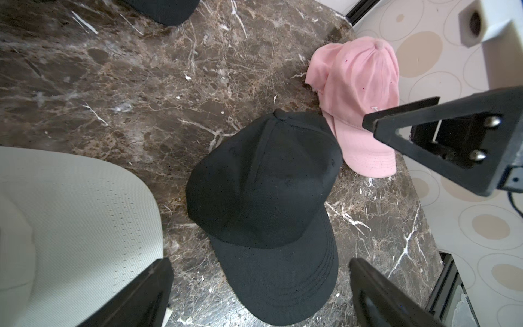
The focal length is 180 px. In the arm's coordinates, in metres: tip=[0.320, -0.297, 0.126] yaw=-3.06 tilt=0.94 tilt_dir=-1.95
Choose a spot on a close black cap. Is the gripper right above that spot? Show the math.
Close black cap: at (260, 184)
Where the gripper would land: (200, 250)
Error right in the image: about 0.025 m
Error up in the image: about 0.052 m
Image right, in the arm's axes = (cos(yaw), sin(yaw)) = (cos(-3.06), sin(-3.06)) = (-0.997, -0.082)
Image up, in the arm's axes = (-sin(yaw), cos(yaw)) = (0.082, -0.997)
Move = error right * image right + error up * image up = 0.025 * (-0.997, -0.082) + 0.052 * (0.082, -0.997) = (-0.021, -0.054) m
Target = tip + move = (0.320, -0.297) + (-0.021, -0.054) = (0.299, -0.351) m
Length of the move = sqrt((-0.021)^2 + (-0.054)^2) = 0.058 m
Lined up (within 0.02 m)? 0.058 >= 0.02, so no
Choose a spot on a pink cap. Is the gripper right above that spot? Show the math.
Pink cap: at (353, 72)
Where the gripper would land: (200, 250)
Error right in the image: about 0.207 m
Error up in the image: about 0.253 m
Image right, in the arm's axes = (cos(yaw), sin(yaw)) = (cos(-3.06), sin(-3.06)) = (-0.997, -0.082)
Image up, in the arm's axes = (-sin(yaw), cos(yaw)) = (0.082, -0.997)
Move = error right * image right + error up * image up = 0.207 * (-0.997, -0.082) + 0.253 * (0.082, -0.997) = (-0.186, -0.269) m
Target = tip + move = (0.320, -0.297) + (-0.186, -0.269) = (0.134, -0.566) m
Length of the move = sqrt((-0.186)^2 + (-0.269)^2) = 0.327 m
Lined up (within 0.02 m)? 0.327 >= 0.02, so no
